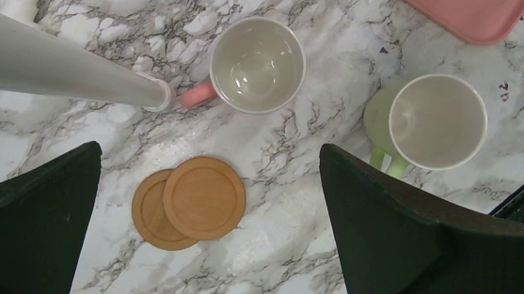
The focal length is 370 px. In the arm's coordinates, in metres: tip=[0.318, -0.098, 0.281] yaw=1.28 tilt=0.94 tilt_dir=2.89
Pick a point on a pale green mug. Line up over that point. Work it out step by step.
Pale green mug: pixel (426, 120)
Going straight down, the gripper lands at: (233, 139)
Offset right in the picture ≈ 0.201 m
Offset up in the picture ≈ 0.019 m
Picture right, in the arm's axes = (cos(yaw), sin(yaw)) = (cos(1.28), sin(1.28)) = (0.287, 0.958)
Picture up, in the arm's axes = (-sin(yaw), cos(yaw)) = (-0.958, 0.287)
Move = offset right × picture right + offset up × picture up = 0.201 × (0.287, 0.958) + 0.019 × (-0.958, 0.287) = (0.039, 0.198) m
Target = tip + move = (0.318, -0.098) + (0.039, 0.198) = (0.357, 0.100) m
Length of the move = √(0.039² + 0.198²) = 0.202 m
Lined up already (within 0.02 m)? 0.202 ≥ 0.02, so no
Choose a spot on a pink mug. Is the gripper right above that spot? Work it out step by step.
Pink mug: pixel (257, 56)
Going straight down, the gripper lands at: (233, 139)
Offset right in the picture ≈ 0.026 m
Offset up in the picture ≈ 0.089 m
Picture right, in the arm's axes = (cos(yaw), sin(yaw)) = (cos(1.28), sin(1.28)) = (0.287, 0.958)
Picture up, in the arm's axes = (-sin(yaw), cos(yaw)) = (-0.958, 0.287)
Move = offset right × picture right + offset up × picture up = 0.026 × (0.287, 0.958) + 0.089 × (-0.958, 0.287) = (-0.078, 0.050) m
Target = tip + move = (0.318, -0.098) + (-0.078, 0.050) = (0.240, -0.048) m
Length of the move = √((-0.078)² + 0.050²) = 0.093 m
Lined up (within 0.02 m)? 0.093 ≥ 0.02, so no
